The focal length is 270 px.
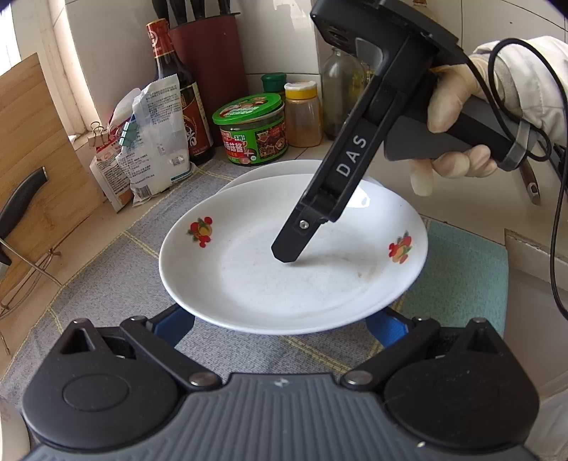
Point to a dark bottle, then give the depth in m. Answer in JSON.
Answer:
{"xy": [185, 95], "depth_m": 0.319}

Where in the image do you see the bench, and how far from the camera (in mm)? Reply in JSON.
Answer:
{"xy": [107, 213], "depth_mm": 351}

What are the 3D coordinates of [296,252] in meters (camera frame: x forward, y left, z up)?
(0.149, -0.009, -0.008)

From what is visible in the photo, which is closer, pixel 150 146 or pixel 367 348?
pixel 367 348

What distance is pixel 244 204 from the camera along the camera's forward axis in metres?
0.206

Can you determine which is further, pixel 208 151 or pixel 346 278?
pixel 208 151

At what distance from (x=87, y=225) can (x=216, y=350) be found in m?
0.317

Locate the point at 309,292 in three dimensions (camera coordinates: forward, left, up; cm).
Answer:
(14.8, -1.7, -3.1)

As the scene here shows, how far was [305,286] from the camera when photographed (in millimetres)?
151

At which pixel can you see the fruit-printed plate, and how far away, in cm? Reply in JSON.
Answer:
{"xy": [249, 284], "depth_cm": 15.6}

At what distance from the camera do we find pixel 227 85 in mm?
378

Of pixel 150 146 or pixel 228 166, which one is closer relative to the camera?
pixel 150 146

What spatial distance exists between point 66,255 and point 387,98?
16.57 inches

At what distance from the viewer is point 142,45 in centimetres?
31.3

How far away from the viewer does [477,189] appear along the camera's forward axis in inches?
10.96

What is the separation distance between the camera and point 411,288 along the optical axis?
201 millimetres

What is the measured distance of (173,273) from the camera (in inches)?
5.50

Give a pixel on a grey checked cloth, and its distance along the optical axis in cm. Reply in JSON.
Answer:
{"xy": [107, 284], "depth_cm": 24.8}

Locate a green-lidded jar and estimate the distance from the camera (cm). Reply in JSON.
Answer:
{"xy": [254, 129], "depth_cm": 32.8}

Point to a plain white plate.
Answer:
(284, 168)

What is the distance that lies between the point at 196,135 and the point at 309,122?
171 mm

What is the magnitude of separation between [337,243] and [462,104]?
0.126 m

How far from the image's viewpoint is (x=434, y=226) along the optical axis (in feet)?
0.802
